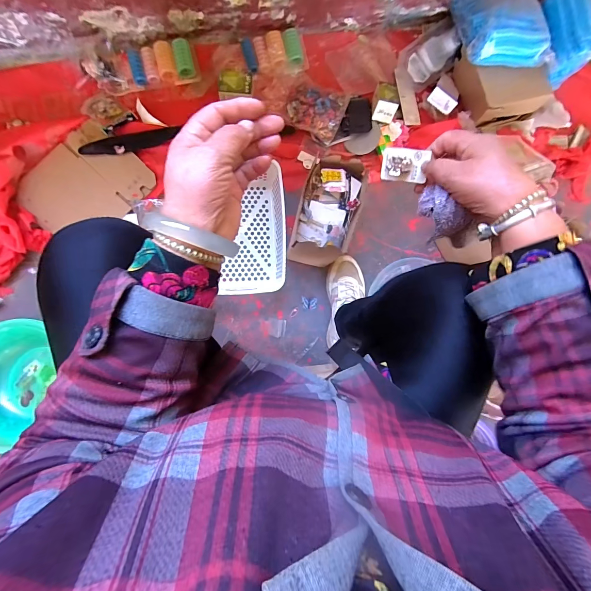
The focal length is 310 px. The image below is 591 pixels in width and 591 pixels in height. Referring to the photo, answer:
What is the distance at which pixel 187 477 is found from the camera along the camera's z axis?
0.183 m

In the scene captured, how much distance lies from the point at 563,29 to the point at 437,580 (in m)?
1.129

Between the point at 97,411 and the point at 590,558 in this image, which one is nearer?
the point at 590,558

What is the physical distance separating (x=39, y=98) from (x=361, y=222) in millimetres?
806

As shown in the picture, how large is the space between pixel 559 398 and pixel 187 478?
0.298 meters

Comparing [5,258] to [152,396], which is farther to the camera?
[5,258]

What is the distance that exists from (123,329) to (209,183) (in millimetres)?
124

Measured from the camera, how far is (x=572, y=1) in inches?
27.96

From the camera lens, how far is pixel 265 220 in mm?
762

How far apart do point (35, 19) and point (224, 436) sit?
922 mm

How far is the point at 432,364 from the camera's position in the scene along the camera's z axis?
1.201ft

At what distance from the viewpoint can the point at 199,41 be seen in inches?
29.53

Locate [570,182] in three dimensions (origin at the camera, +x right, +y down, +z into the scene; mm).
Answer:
(819, -338, 916)

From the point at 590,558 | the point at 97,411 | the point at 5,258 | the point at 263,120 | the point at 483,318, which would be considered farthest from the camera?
the point at 5,258

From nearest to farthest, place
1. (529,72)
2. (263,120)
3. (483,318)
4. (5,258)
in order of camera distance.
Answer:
(263,120) → (483,318) → (5,258) → (529,72)

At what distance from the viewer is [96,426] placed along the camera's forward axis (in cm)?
23.5

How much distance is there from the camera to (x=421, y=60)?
2.689ft

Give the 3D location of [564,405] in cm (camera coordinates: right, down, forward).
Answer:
(22.5, 9.1, 25.6)

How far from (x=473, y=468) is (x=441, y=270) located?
22.4cm

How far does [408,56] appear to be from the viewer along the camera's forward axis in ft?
2.638

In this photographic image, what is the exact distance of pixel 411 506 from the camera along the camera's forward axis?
0.186 meters

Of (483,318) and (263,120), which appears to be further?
(483,318)

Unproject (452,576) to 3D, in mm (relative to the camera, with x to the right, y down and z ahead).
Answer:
(63, 113, 124)
